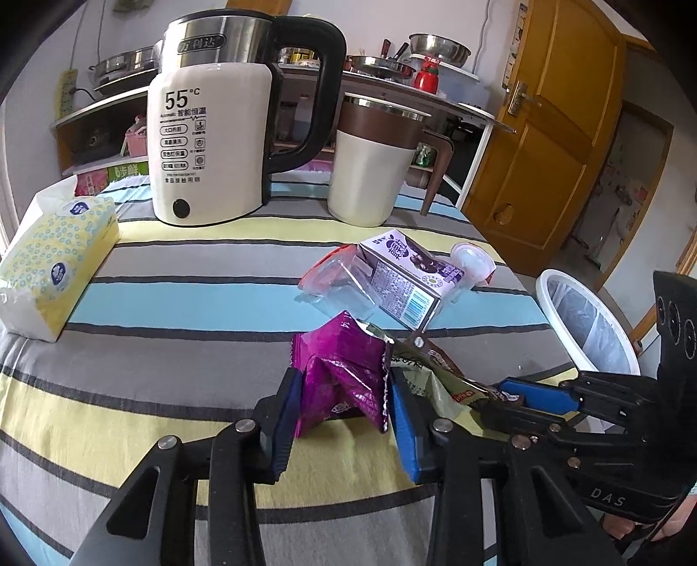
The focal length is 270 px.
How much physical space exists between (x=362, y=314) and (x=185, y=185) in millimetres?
196

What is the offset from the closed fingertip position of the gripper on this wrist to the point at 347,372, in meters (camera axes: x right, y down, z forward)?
(0.001, -0.008, -0.027)

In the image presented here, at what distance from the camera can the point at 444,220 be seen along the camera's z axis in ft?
1.125

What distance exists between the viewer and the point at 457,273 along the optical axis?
183 mm

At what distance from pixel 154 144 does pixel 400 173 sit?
245 millimetres

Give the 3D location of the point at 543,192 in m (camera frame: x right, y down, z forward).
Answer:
(0.999, -0.568, 0.995)

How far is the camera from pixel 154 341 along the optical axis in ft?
0.443

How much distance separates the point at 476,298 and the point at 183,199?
0.955 feet

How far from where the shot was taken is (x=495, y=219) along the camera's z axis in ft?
3.674

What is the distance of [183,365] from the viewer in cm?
13.0

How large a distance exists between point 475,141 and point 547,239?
71.2 cm

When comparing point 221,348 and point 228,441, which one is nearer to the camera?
point 228,441

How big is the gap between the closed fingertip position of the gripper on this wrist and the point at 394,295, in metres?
0.071

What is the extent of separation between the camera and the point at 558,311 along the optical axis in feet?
1.177

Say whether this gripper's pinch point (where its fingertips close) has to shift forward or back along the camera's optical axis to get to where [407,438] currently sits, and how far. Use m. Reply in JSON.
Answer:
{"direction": "back", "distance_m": 0.054}

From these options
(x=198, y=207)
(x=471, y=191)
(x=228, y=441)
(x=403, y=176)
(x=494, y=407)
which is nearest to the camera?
(x=228, y=441)

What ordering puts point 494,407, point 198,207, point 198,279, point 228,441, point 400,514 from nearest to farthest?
point 228,441 < point 400,514 < point 494,407 < point 198,279 < point 198,207

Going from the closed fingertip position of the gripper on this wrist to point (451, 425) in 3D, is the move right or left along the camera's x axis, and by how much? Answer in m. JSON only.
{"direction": "right", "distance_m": 0.035}

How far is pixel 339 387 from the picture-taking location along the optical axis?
4.37 inches

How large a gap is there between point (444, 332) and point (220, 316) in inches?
6.20

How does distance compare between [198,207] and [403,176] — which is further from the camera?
[403,176]

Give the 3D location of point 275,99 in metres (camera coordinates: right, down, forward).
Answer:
(-0.069, -0.203, 0.202)

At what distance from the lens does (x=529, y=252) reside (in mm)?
1265

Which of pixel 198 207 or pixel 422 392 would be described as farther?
pixel 198 207

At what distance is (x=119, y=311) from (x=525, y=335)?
335 millimetres

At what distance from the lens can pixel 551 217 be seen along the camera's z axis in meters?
1.097

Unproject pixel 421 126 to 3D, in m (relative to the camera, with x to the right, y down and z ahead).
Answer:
(0.073, -0.171, 0.210)
